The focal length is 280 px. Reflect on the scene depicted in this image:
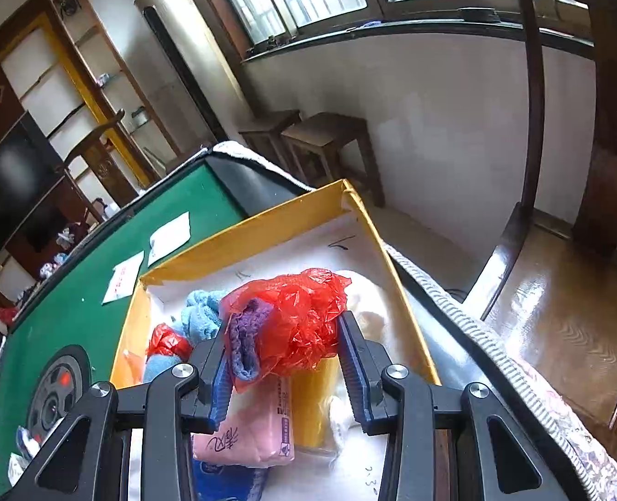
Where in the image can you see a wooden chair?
[567,273]

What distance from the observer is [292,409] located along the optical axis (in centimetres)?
13.0

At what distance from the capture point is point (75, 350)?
29.0 centimetres

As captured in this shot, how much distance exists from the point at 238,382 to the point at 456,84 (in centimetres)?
87.1

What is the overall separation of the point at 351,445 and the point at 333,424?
0.073 ft

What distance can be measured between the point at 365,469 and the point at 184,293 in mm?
227

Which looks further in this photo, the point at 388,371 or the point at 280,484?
the point at 280,484

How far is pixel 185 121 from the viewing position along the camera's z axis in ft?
6.604

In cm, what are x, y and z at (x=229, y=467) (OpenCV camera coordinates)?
(-4.1, 12.0, 11.8)

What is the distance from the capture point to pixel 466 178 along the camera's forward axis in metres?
0.852

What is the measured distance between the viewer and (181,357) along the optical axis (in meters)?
0.194

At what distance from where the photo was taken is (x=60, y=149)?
159.7cm

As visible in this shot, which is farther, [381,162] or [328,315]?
[381,162]

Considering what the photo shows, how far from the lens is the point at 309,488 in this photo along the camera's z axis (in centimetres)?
11.6

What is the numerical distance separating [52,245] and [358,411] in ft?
10.092

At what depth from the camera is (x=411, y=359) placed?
12.9 cm

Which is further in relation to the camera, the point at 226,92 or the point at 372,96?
the point at 226,92

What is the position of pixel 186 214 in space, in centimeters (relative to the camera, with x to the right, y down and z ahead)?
(-18.9, -5.7, 41.2)

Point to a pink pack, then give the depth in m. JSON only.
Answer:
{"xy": [255, 433], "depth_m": 0.110}
